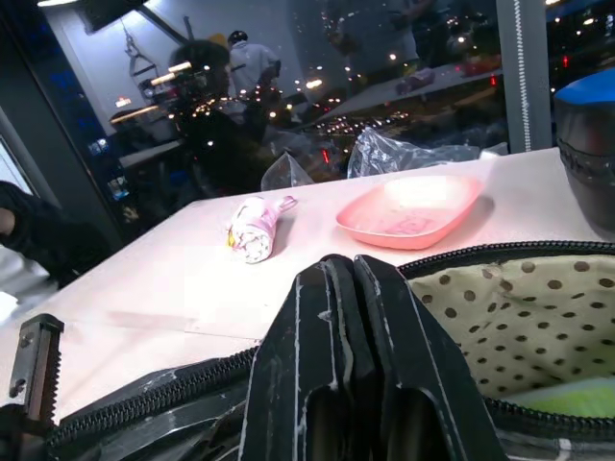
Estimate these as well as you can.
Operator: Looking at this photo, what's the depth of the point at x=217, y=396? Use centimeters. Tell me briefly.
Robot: About 9.1 cm.
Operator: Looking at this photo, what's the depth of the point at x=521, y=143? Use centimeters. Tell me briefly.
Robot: About 79.2 cm.
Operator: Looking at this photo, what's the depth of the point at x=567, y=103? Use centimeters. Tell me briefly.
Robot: About 29.5 cm.
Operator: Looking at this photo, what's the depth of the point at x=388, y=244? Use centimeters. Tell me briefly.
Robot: About 40.3 cm.
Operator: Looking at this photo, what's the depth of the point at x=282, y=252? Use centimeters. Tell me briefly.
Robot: About 49.4 cm.
